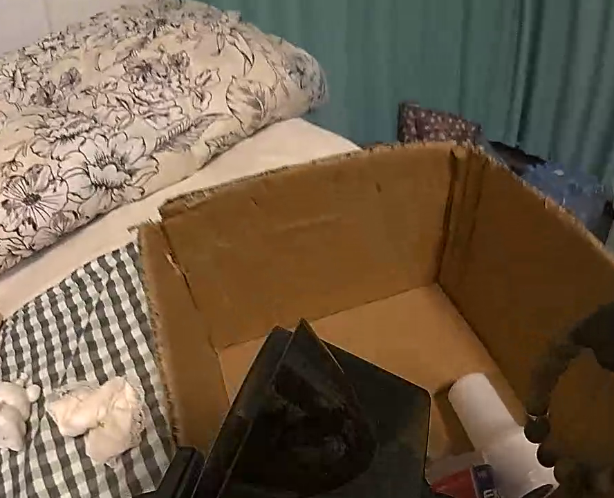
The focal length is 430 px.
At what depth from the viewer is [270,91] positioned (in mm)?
663

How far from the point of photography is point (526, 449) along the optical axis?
205mm

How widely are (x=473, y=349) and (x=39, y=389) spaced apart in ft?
1.264

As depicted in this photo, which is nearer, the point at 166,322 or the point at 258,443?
the point at 258,443

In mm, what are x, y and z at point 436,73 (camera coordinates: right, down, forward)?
(565, -809, 1739)

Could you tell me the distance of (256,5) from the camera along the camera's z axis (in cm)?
120.3

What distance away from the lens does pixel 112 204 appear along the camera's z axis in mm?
538

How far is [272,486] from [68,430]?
271 mm

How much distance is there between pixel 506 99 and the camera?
190.9 centimetres

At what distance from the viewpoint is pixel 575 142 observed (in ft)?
5.554

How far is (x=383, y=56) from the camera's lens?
5.137 feet

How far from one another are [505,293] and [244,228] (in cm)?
18.6

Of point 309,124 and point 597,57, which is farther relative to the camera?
point 597,57

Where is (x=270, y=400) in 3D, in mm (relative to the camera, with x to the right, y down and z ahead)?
(-8, 32, 86)

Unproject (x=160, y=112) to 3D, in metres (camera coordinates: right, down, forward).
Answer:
(-0.203, -0.205, 0.568)

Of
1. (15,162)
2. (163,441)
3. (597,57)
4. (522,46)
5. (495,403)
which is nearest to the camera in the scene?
(495,403)

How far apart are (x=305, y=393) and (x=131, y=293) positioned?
353mm

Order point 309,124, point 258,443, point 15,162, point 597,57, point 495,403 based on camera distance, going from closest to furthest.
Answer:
point 258,443 < point 495,403 < point 15,162 < point 309,124 < point 597,57

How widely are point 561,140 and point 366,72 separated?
99.8 centimetres

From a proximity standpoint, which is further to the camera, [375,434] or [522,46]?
[522,46]

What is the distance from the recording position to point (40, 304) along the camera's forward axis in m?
0.405

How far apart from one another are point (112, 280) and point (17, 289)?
0.548 ft

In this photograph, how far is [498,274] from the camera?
11.19 inches
